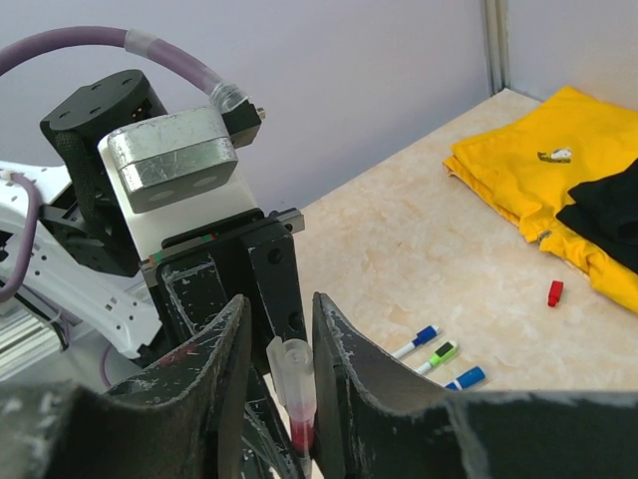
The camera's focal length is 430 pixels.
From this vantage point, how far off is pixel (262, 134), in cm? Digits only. 78.9
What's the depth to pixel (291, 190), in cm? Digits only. 87.8
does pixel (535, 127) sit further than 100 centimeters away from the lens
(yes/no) no
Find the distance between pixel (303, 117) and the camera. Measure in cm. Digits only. 80.4
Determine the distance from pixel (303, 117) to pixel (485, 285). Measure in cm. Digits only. 43.8
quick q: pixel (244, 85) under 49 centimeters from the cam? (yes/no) no
